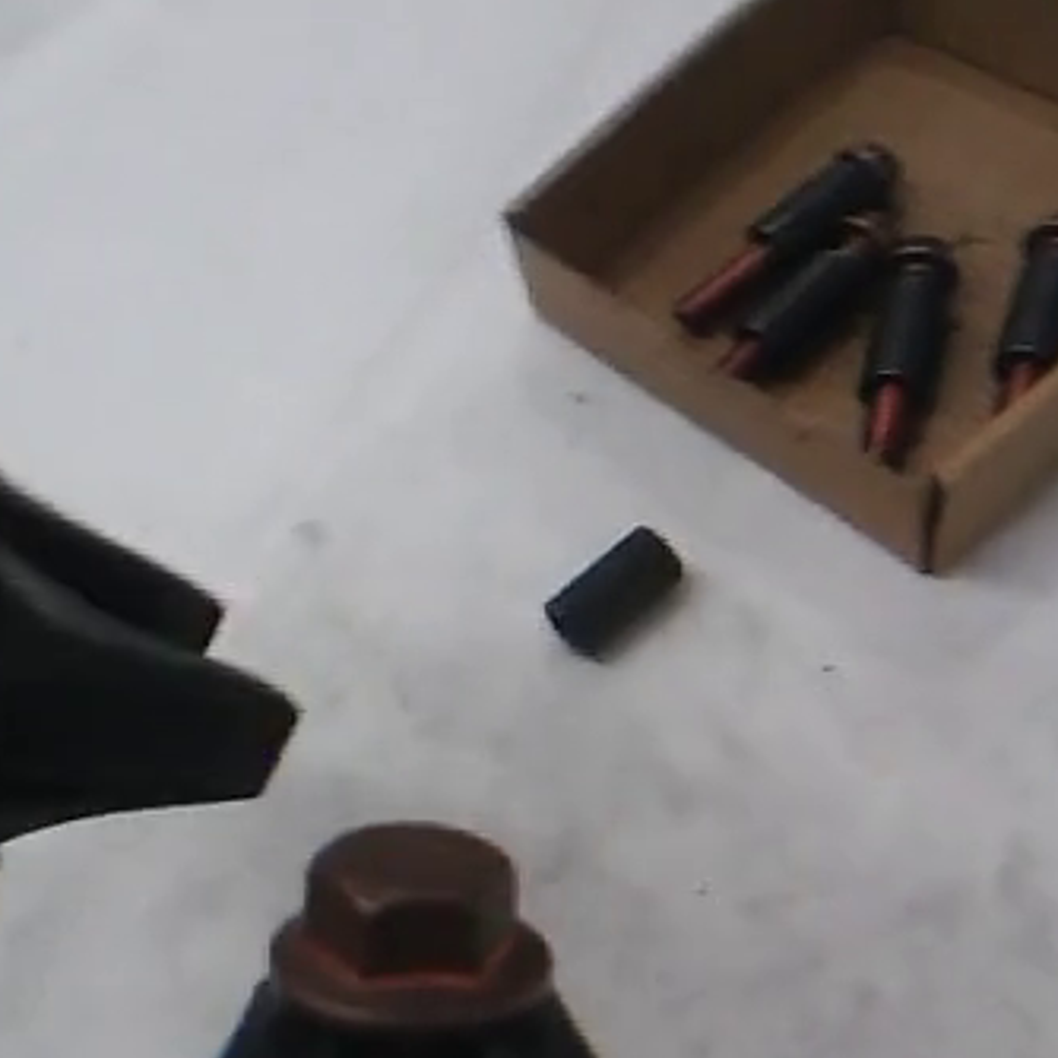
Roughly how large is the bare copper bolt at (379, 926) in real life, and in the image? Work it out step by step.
True size ~ 1.9 cm
Opposite edges: (286, 926), (527, 926)
Size in pixels = 527 - 286 = 241 px
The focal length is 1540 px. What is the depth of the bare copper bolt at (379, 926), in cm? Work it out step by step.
Distance from the camera = focal length * true size / size in pixels = 1540 * 1.9 / 241 = 12.1 cm
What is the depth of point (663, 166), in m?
0.46
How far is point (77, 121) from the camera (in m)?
0.58
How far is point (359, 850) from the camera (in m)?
0.12
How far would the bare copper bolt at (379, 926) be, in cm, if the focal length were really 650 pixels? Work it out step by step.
Distance from the camera = focal length * true size / size in pixels = 650 * 1.9 / 241 = 5.1 cm
